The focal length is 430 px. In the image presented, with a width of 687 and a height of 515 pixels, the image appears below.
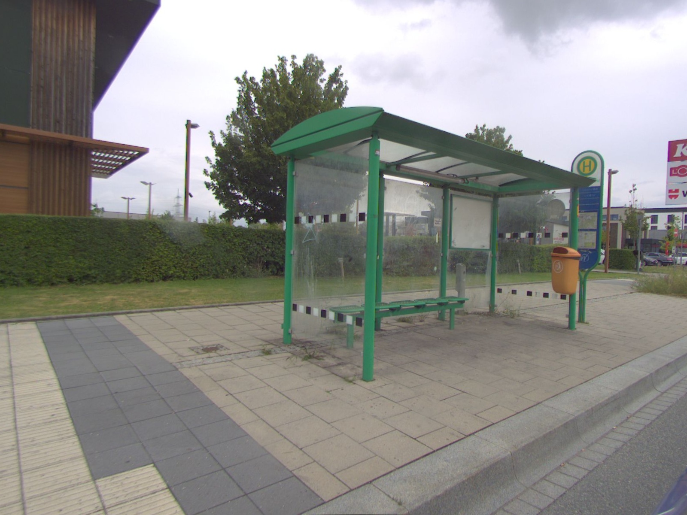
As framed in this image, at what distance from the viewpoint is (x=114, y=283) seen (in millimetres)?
9700

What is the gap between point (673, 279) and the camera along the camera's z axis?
515 inches

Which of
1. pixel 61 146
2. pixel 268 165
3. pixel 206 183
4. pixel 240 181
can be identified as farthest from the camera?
pixel 61 146

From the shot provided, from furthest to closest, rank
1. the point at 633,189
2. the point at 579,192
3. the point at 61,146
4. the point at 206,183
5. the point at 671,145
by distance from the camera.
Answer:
the point at 671,145 > the point at 633,189 > the point at 61,146 > the point at 206,183 > the point at 579,192

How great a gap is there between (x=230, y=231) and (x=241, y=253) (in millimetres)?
670

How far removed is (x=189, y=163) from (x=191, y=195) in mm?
1249

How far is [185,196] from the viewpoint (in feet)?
57.6

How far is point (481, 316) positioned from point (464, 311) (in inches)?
14.1

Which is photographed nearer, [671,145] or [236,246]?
[236,246]

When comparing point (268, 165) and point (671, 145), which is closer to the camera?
point (268, 165)

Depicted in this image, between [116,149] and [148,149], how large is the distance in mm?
1587

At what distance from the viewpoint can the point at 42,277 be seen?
8994 millimetres

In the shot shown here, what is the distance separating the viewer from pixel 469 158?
5150 mm

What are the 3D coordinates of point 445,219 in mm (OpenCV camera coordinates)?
(1714, -604, 7047)

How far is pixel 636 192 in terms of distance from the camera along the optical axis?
30429 mm

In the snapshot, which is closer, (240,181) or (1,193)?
(240,181)

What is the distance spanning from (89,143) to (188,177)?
4.06 m

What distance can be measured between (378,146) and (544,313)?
561 cm

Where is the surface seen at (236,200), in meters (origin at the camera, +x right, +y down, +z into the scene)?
(-3.07, -1.58, 12.43)

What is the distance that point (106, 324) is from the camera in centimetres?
579

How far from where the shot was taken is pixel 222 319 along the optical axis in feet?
21.2

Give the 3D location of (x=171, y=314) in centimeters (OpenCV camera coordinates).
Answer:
(-260, 84, 660)

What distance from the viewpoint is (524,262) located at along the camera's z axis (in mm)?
20454
